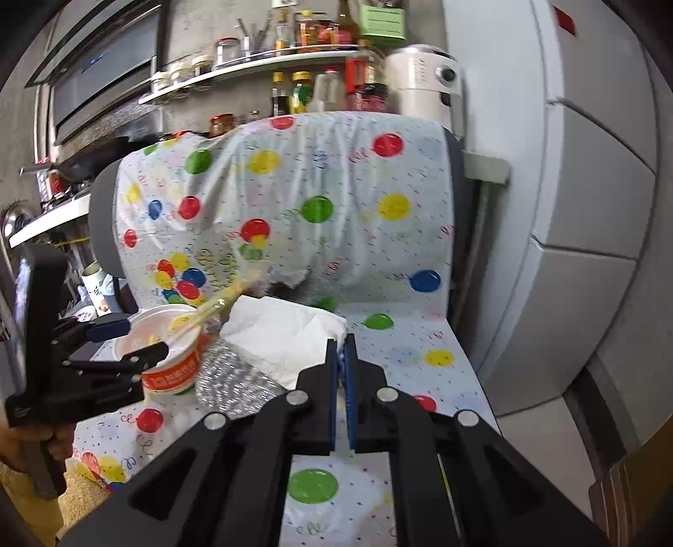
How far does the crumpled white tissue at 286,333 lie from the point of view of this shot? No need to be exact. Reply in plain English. Roughly 14 centimeters from the viewpoint.
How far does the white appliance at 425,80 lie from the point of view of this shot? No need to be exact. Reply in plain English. Roughly 47 centimeters from the viewpoint.
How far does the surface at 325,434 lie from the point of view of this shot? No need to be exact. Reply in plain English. Roughly 7 centimeters from the viewpoint.
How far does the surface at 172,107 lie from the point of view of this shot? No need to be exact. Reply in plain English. Roughly 67 centimeters from the viewpoint.
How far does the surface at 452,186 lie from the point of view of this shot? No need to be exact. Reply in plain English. Roughly 36 centimeters from the viewpoint.
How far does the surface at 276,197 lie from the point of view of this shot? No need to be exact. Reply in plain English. Roughly 38 centimeters from the viewpoint.
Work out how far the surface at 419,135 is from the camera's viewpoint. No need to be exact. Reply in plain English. Looks like 35 centimeters.
